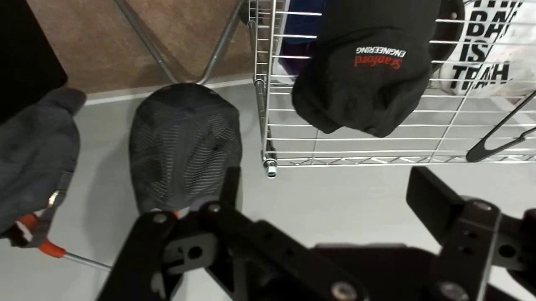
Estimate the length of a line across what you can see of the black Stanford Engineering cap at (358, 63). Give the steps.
Real size ≈ 17.6 cm
Opposite edges: (310, 58), (431, 72)
Size in pixels = sqrt((431 - 310)^2 + (72 - 58)^2) = 122 px
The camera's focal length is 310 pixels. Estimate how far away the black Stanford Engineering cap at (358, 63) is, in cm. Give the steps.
Distance = focal length * real size / size in pixels = 310 * 17.6 / 122 = 44.7 cm
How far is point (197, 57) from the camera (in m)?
1.435
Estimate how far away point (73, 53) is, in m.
1.370
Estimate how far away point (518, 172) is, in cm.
91.4
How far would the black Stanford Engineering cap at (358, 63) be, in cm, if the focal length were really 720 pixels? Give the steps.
Distance = focal length * real size / size in pixels = 720 * 17.6 / 122 = 103.9 cm
